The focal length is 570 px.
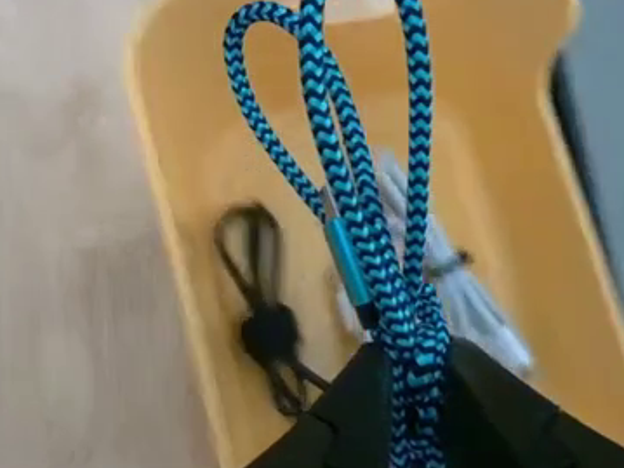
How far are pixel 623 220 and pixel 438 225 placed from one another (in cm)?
118.6

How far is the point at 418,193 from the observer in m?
0.110

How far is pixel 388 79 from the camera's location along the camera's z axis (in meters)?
0.229

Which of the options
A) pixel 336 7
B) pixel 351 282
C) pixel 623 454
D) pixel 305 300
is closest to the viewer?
pixel 623 454

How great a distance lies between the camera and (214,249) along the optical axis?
219 mm

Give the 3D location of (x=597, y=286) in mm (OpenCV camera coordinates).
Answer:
(100, 18, 189)

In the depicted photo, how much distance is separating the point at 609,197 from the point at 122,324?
1.253 m

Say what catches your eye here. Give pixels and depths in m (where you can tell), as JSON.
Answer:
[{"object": "orange bin", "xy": [193, 56], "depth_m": 0.177}, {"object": "black cable", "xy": [259, 320]}, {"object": "teal cable", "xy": [357, 141]}]

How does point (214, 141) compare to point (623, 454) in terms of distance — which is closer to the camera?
point (623, 454)

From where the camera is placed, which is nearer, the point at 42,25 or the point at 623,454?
the point at 623,454

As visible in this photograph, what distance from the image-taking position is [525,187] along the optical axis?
21.3cm

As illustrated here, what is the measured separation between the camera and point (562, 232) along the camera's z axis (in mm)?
200

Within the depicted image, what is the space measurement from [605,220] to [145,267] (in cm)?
121.5

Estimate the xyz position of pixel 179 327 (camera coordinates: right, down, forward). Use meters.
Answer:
(-0.049, 0.035, 0.212)

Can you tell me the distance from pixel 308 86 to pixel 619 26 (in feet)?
5.041

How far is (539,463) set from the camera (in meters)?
0.058

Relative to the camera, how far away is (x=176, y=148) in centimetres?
19.1

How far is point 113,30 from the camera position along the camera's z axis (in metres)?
0.237
